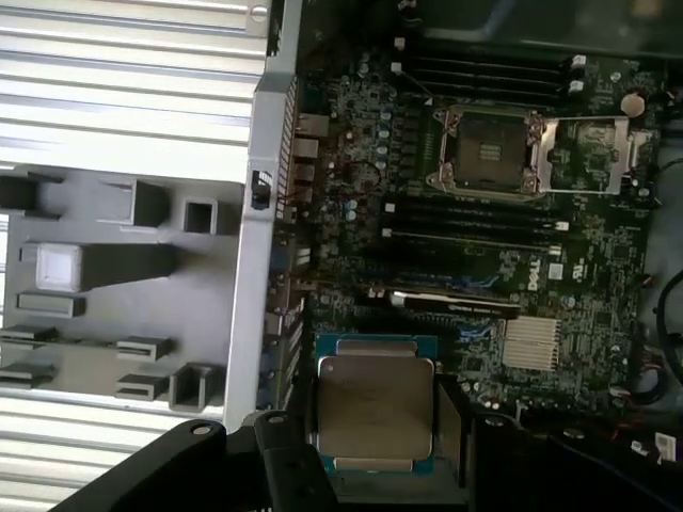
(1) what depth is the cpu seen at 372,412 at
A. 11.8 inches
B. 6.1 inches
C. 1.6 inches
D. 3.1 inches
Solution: B
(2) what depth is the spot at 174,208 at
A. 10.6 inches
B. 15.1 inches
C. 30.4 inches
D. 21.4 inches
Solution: B
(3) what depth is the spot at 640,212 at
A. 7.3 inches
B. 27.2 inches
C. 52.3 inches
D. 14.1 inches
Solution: D
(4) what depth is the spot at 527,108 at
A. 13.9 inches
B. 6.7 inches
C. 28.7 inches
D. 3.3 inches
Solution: A
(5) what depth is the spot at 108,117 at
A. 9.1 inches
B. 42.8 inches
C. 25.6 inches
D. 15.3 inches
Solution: D
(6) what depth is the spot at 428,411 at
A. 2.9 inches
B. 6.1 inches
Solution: B
